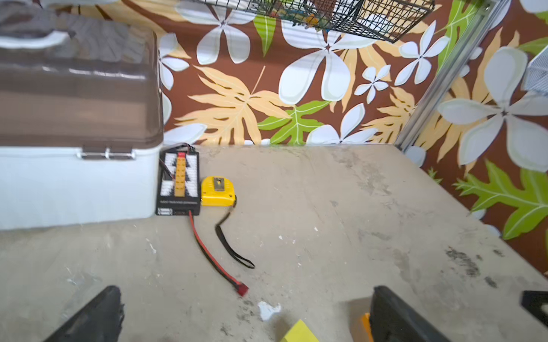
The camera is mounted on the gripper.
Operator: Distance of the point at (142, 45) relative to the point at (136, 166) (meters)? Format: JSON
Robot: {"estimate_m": 0.134}
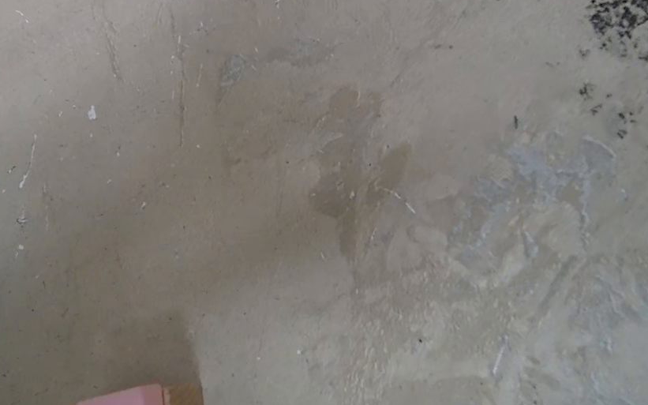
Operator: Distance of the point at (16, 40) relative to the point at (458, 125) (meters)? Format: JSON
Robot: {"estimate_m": 0.277}
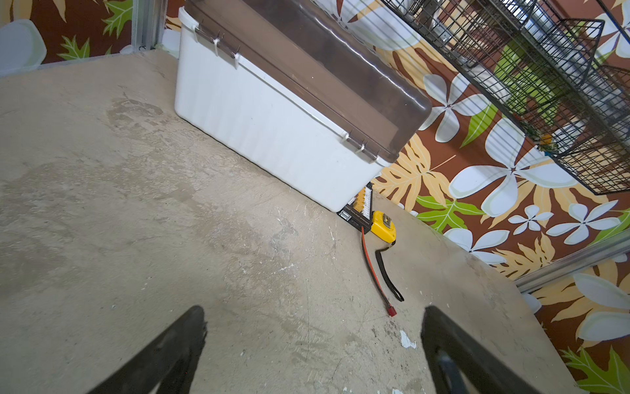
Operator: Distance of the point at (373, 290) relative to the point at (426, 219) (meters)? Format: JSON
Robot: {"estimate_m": 0.392}
